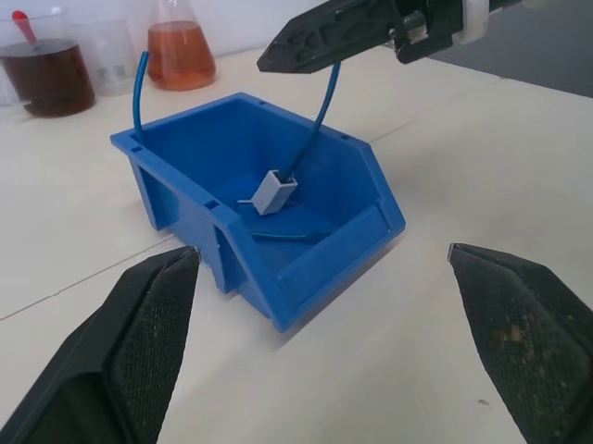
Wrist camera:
Estimate the camera's range to the spot at pixel (401, 39). No need to be exact.
=> 8 inches
Estimate the camera's range to the spot at pixel (80, 83). No need to be exact.
=> 19 inches
Estimate the camera's range to the spot at pixel (548, 287). No need to be exact.
=> 3 inches
Estimate the camera's range to the spot at pixel (444, 28). No need to be exact.
=> 8 inches
Estimate the camera's range to the spot at pixel (378, 222). No need to be exact.
=> 10 inches
Estimate the camera's range to the spot at pixel (346, 23). No need to be exact.
=> 8 inches
How far apart are the spot at pixel (444, 28) and the spot at pixel (401, 39) in real space, point to point? No need to be exact.
=> 1 inch
How far are the spot at pixel (548, 287) and the spot at pixel (378, 222) from each other? No need to be exact.
=> 7 inches
